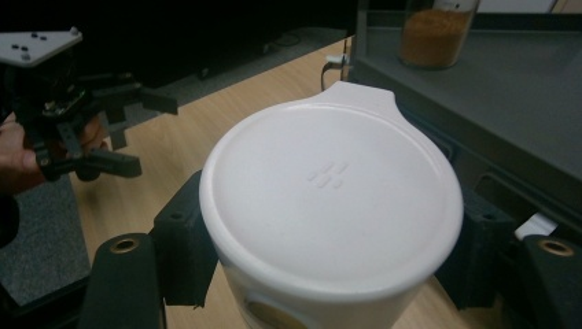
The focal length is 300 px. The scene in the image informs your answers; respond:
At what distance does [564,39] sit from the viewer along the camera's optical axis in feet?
1.136

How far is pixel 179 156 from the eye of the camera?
0.449m

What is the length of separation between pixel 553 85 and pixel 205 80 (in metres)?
1.691

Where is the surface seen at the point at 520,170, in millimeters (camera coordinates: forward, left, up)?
(204, -159, -4)

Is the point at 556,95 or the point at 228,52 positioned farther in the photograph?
the point at 228,52

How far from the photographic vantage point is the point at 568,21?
0.356 m

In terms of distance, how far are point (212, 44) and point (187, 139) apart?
1.304m

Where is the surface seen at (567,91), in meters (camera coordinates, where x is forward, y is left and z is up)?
(0.270, -0.252, 0.067)

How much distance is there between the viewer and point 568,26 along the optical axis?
357 millimetres

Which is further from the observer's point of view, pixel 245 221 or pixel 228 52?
pixel 228 52

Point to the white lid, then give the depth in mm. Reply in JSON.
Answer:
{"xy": [330, 199], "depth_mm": 75}

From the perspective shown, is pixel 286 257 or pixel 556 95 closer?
pixel 286 257

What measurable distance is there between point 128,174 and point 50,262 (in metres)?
1.038

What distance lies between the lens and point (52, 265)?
102.3cm

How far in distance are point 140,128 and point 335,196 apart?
1.689ft

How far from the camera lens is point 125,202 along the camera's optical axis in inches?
15.54

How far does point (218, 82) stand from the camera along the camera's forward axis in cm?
171.2

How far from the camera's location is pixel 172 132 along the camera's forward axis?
1.615 ft
